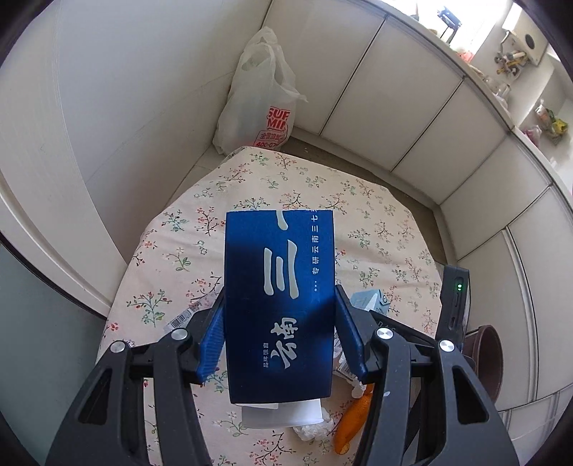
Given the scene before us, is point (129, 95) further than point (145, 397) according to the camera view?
Yes

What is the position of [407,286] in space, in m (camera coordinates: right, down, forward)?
(0.243, 0.095, 0.372)

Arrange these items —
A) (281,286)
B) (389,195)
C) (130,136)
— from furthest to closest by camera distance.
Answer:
(389,195)
(130,136)
(281,286)

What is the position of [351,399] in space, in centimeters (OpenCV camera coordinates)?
(9.4, 22.2, 23.2)

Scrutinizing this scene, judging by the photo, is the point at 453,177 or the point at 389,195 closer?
the point at 389,195

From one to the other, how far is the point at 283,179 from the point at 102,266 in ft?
1.093

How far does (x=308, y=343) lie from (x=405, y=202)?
115.0 cm

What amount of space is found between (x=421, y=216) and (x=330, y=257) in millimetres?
1182

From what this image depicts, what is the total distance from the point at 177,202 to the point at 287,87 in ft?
1.934

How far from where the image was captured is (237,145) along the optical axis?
72.1cm

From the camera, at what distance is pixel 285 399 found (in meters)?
0.095

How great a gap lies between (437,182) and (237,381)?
1.247 metres

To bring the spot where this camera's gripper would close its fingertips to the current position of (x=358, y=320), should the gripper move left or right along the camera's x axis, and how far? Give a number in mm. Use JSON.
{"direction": "right", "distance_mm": 34}

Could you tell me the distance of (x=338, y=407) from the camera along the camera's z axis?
0.222 metres

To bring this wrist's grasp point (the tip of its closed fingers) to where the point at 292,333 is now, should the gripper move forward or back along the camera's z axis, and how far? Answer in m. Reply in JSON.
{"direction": "back", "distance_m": 0.027}

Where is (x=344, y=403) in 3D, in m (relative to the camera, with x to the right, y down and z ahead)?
(0.084, 0.224, 0.227)

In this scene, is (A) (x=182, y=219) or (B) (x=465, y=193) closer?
(A) (x=182, y=219)

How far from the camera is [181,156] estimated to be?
1.832ft

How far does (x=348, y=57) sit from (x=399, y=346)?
0.905m

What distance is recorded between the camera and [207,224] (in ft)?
1.037

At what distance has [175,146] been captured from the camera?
49.5 cm

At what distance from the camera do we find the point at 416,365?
2.42 inches

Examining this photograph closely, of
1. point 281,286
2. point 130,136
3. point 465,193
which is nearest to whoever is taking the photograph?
point 281,286

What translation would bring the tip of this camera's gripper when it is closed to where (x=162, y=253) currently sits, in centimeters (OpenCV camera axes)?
(-15.6, -1.3, 12.8)

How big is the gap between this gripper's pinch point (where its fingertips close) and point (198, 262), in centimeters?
17.8

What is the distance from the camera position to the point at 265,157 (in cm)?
42.9

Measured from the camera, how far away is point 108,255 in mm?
190
